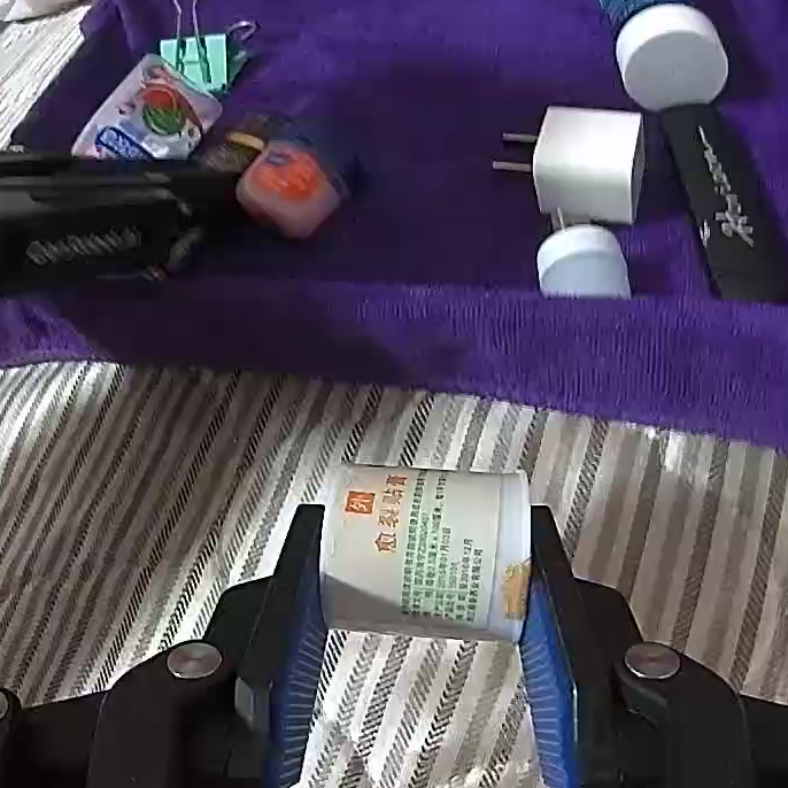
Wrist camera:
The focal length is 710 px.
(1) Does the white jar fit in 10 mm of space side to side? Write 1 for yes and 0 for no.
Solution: 0
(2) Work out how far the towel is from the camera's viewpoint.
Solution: ~168 mm
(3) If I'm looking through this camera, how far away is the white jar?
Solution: ~100 mm
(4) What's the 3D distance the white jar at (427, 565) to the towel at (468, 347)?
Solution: ~76 mm
